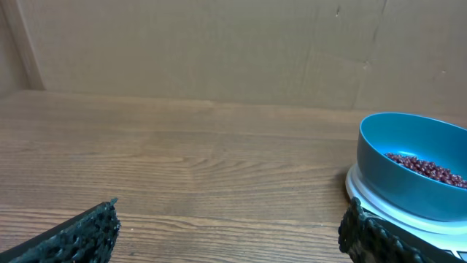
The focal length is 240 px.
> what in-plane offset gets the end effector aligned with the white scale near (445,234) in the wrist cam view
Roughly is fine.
239 mm to the right, then 148 mm down
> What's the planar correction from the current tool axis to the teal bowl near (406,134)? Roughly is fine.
262 mm to the right, then 89 mm down
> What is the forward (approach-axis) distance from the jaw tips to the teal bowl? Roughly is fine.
251 mm
